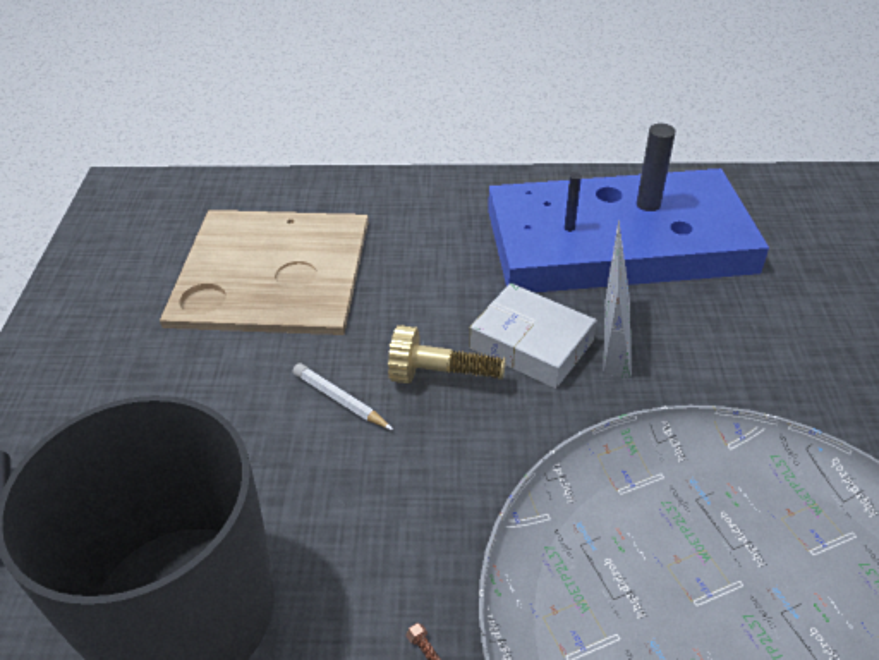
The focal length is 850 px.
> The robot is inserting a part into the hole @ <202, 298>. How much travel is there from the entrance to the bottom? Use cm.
0.6
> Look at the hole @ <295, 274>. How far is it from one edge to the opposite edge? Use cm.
3.2
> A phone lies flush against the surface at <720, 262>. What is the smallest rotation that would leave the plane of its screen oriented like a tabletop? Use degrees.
90
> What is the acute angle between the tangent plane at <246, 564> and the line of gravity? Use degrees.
2
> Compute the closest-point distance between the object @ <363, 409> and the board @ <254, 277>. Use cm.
3.6
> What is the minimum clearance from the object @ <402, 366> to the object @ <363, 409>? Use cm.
2.4
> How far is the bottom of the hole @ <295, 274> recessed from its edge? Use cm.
0.3
